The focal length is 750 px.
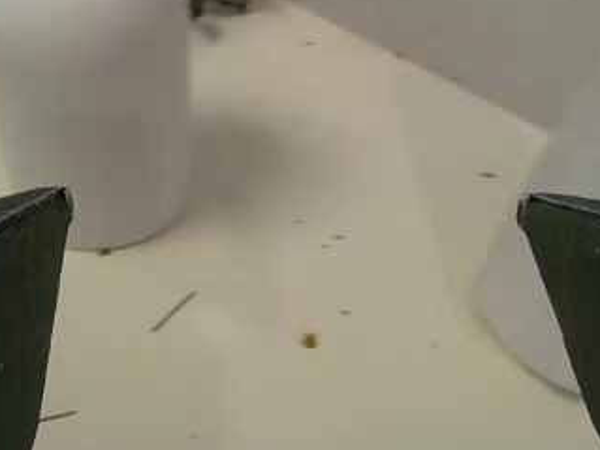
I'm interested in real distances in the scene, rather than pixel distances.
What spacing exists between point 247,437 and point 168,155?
0.106 meters

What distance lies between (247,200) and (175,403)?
103mm

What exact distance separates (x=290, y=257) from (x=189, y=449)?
3.61 inches

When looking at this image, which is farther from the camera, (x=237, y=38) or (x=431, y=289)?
(x=237, y=38)

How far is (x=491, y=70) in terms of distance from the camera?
0.423 meters

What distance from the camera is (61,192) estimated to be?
101 millimetres

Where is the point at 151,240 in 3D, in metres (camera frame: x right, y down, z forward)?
(-0.062, 0.006, 0.311)

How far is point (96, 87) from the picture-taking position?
24.8 centimetres

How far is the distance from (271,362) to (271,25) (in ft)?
0.744

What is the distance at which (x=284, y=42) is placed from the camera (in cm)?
42.1

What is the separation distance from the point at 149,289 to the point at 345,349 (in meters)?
0.079

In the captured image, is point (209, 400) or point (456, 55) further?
point (456, 55)

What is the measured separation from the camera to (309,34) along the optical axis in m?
0.430

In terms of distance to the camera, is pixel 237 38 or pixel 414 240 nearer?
pixel 414 240

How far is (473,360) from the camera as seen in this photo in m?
0.289

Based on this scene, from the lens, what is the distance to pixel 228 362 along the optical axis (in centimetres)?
27.7

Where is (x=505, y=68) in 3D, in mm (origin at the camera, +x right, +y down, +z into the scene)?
(116, -89, 424)

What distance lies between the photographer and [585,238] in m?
0.093

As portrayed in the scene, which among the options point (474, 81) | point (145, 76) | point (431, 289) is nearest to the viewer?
point (145, 76)

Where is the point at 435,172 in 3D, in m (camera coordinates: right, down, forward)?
(0.064, -0.026, 0.360)

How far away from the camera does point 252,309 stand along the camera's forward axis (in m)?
0.294

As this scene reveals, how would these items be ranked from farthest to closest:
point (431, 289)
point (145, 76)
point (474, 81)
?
point (474, 81)
point (431, 289)
point (145, 76)

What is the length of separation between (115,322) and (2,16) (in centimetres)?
12.0
